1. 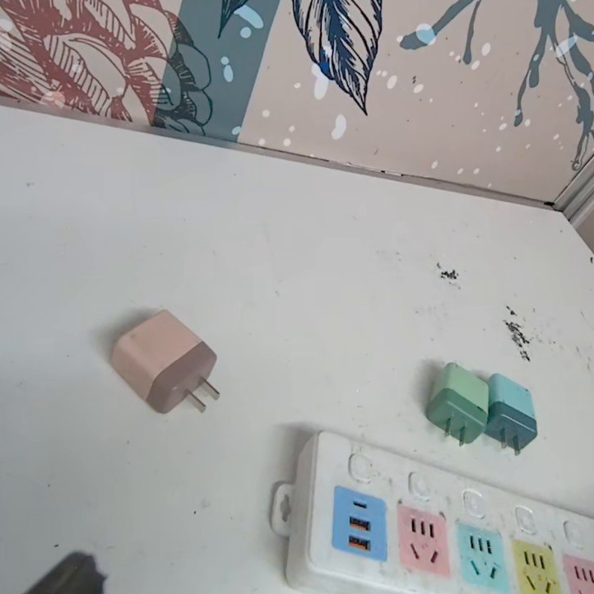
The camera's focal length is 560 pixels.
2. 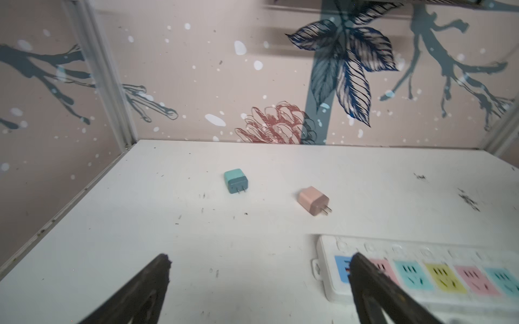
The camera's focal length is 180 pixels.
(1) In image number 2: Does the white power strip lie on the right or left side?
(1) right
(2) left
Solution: 1
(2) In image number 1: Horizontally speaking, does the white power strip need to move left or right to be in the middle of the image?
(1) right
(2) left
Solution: 2
